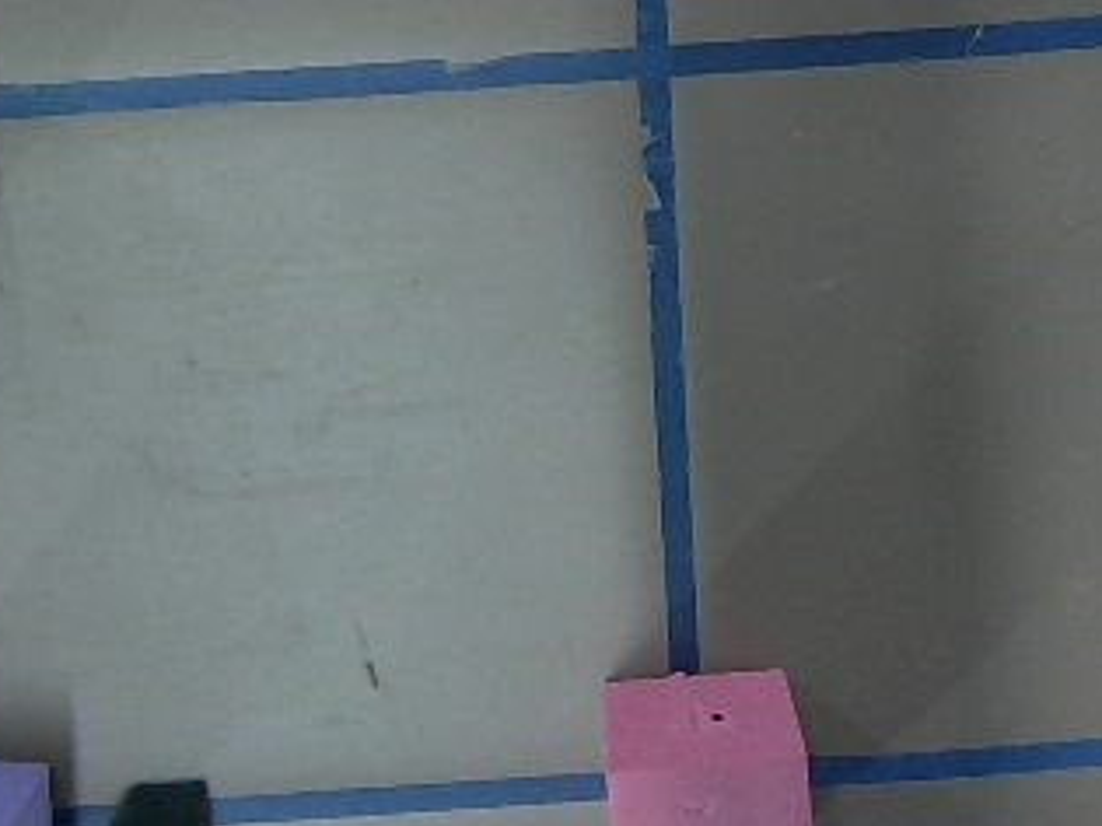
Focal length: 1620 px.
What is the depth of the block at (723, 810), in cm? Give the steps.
Real size ≈ 5.9 cm
Opposite edges: (610, 819), (808, 804)
Size in pixels = √((808 - 610)² + (819 - 804)²) = 199 px
Distance from the camera = focal length × real size / size in pixels = 1620 × 5.9 / 199 = 48.0 cm
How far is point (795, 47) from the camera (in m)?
0.496
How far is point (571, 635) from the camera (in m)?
0.526
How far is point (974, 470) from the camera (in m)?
0.519
